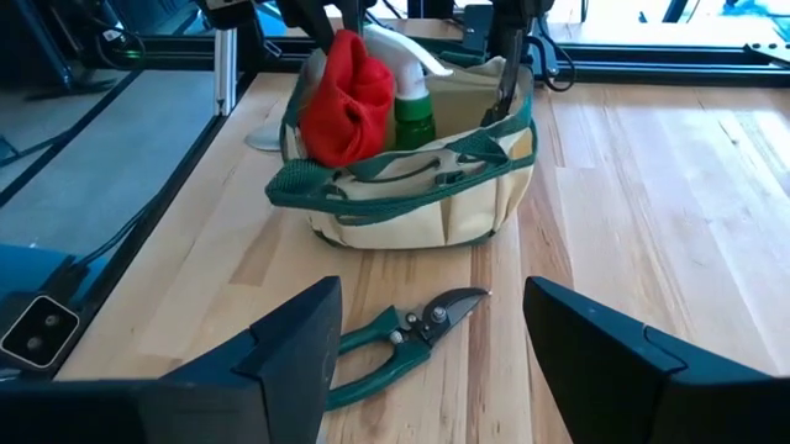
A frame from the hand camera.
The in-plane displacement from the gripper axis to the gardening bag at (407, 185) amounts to 0.8 centimetres left and 2.0 centimetres down.
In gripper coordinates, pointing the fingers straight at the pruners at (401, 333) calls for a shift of 1.2 centimetres left and 13.3 centimetres down.
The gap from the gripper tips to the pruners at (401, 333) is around 21.0 centimetres.
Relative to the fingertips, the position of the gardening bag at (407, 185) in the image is higher.
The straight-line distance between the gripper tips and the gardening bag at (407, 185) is 18.1 centimetres.
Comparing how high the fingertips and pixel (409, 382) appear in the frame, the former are higher.
